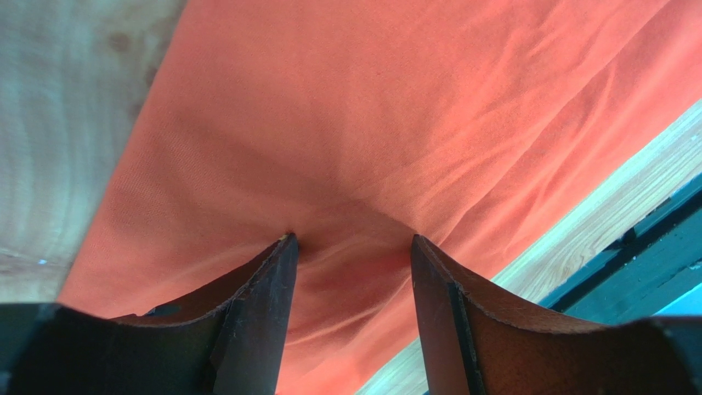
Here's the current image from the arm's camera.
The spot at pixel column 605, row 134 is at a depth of 16.2 centimetres.
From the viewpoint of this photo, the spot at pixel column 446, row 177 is 14.6 centimetres away.
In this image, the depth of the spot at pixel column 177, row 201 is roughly 12.5 centimetres.
